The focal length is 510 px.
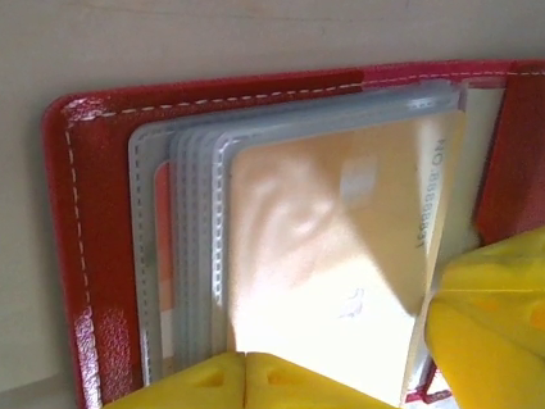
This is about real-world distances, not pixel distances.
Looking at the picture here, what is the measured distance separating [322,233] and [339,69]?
1.19 inches

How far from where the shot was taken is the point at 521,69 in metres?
0.12

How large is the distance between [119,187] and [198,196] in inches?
0.47

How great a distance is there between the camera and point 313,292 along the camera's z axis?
9.5 centimetres

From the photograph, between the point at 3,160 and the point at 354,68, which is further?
the point at 354,68

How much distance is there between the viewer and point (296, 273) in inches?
3.54

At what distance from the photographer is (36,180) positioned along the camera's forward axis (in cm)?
7.2

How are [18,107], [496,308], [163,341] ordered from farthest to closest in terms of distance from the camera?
[496,308], [163,341], [18,107]

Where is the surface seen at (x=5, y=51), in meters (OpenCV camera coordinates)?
(-0.035, -0.020, 0.063)

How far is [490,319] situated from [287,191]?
5.2 cm

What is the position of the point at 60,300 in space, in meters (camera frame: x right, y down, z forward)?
(-0.036, 0.016, 0.083)

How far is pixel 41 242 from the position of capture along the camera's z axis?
77 millimetres

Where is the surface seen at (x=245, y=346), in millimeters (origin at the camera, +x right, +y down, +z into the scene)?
(-5, 25, 91)

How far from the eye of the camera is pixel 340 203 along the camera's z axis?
8.9 centimetres

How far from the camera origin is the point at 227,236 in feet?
0.26

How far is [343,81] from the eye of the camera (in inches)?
3.63

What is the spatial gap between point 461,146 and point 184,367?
7.5 cm

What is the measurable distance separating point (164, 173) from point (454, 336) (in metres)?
0.07

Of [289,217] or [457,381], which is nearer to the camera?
[289,217]

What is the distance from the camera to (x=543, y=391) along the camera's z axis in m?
0.09

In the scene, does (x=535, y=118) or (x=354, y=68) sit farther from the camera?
(x=535, y=118)

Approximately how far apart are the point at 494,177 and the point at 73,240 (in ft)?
0.33

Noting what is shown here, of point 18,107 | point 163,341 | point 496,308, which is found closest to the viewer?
point 18,107
